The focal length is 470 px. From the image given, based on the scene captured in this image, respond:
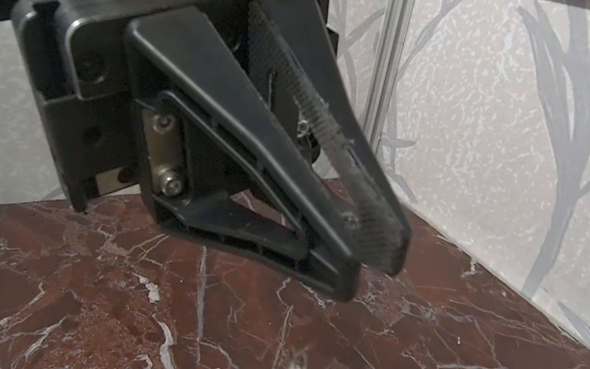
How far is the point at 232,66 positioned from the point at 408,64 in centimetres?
79.6

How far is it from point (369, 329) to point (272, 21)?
0.458 meters

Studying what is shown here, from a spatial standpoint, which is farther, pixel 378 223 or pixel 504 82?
pixel 504 82

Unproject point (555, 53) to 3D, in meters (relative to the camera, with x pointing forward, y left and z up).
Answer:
(0.630, -0.349, 0.164)

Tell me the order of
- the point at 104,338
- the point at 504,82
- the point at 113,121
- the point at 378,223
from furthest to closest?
the point at 504,82
the point at 104,338
the point at 113,121
the point at 378,223

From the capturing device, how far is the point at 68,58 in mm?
118

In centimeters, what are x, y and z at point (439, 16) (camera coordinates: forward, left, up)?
(79.0, -24.3, 26.4)

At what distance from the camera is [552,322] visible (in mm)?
605

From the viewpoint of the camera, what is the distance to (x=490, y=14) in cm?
70.7

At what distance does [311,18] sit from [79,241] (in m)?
0.533

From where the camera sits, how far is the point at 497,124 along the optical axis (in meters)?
0.711

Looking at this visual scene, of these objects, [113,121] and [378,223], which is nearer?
[378,223]

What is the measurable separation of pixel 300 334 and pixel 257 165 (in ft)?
1.397

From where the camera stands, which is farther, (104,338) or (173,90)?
(104,338)

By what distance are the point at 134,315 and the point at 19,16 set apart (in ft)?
1.366

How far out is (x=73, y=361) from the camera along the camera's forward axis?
1.399 ft

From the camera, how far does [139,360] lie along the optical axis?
439 millimetres

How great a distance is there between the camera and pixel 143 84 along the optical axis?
0.401 ft

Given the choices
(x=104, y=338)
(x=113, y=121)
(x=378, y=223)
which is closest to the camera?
(x=378, y=223)

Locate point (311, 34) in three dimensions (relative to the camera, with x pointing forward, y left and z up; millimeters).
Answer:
(134, -5, 40)

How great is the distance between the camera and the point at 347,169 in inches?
4.61

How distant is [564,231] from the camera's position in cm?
63.3

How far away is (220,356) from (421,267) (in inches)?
12.83
